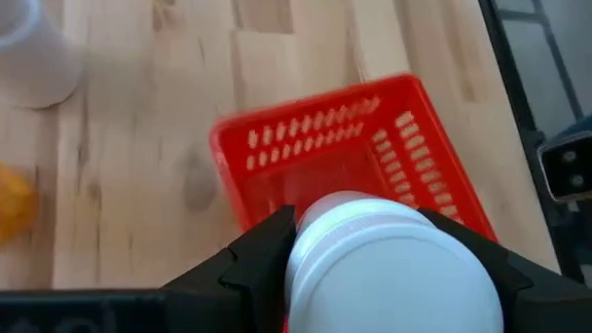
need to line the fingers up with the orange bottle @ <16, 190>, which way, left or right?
left
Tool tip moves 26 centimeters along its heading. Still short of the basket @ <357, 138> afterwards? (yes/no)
no
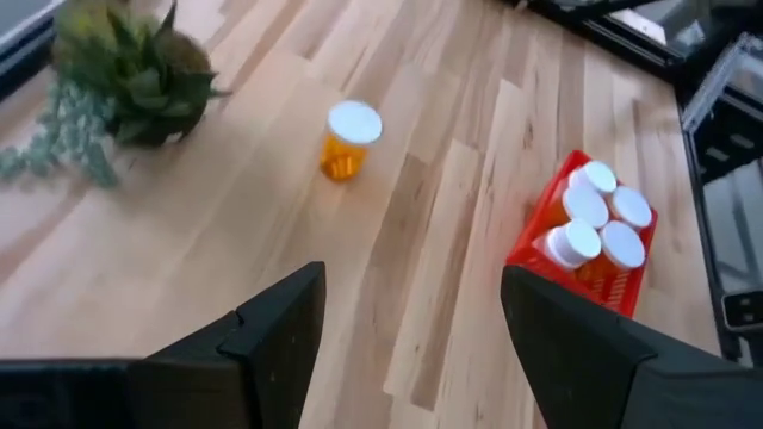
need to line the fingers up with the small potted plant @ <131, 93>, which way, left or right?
left
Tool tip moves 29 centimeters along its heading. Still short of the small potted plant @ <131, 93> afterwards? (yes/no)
no
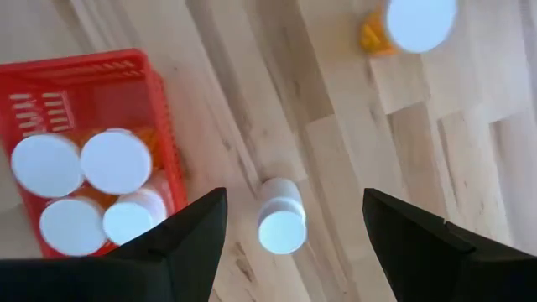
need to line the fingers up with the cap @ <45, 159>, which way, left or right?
left
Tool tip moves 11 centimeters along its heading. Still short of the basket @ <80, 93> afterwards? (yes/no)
yes
